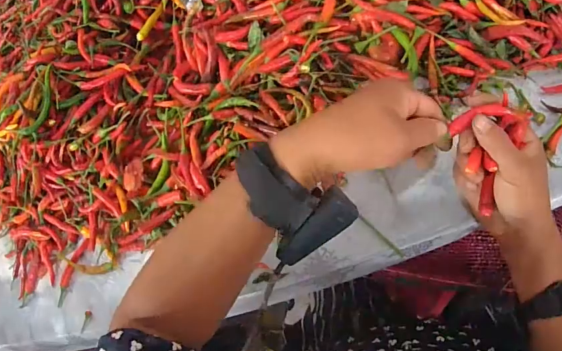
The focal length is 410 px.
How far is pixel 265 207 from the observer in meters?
0.277

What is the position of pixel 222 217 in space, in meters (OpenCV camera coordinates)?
(-0.041, 0.029, 0.283)

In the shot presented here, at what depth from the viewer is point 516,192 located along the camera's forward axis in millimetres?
274

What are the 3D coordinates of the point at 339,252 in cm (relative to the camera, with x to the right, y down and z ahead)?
(5.1, 6.9, 36.1)

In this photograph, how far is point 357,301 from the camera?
52.9 cm

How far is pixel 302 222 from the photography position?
1.000ft

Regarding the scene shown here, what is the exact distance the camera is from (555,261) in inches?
10.70

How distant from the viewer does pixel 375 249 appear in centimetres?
35.2

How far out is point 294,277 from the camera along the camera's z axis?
36.3 centimetres

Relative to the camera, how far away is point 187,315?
0.280m

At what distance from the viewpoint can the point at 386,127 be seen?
10.53 inches

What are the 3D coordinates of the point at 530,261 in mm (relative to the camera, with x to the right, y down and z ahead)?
(197, 72, 281)

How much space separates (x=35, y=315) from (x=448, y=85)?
57.3 cm
